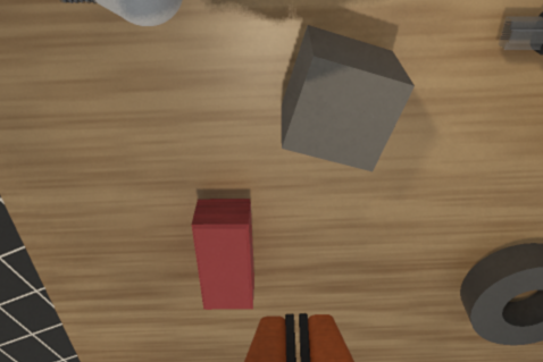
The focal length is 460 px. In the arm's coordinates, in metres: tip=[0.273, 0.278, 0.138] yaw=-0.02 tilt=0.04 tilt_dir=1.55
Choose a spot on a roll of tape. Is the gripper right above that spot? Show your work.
Roll of tape: at (531, 311)
Where the gripper would land: (288, 128)
Error right in the image ≈ 0.144 m
Error up in the image ≈ -0.149 m
Image right, in the arm's axes = (cos(yaw), sin(yaw)) = (cos(-0.02), sin(-0.02)) = (1.000, -0.020)
Image up, in the arm's axes = (-sin(yaw), cos(yaw)) = (0.020, 1.000)
Move = error right · image right + error up · image up = 0.144 · (1.000, -0.020) + (-0.149) · (0.020, 1.000) = (0.141, -0.152) m
Goal = tip + move = (0.273, 0.278) + (0.141, -0.152) = (0.414, 0.126) m
Distance to move = √(0.141² + (-0.152)²) = 0.207 m
Lined up (within 0.02 m)? 0.207 ≥ 0.02, so no
